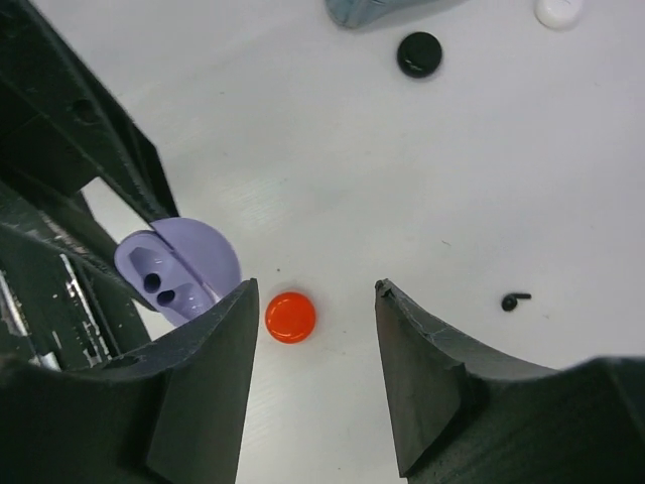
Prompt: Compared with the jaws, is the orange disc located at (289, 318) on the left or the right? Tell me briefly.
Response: To center on the orange disc located at (289, 318), the arm must translate left.

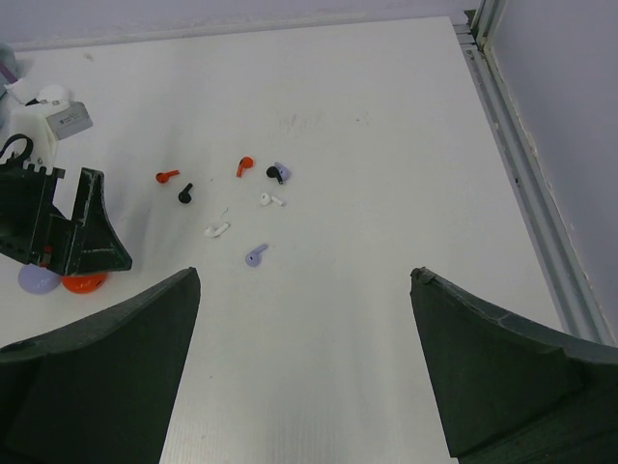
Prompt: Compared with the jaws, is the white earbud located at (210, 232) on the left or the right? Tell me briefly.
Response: To center on the white earbud located at (210, 232), the arm must translate left.

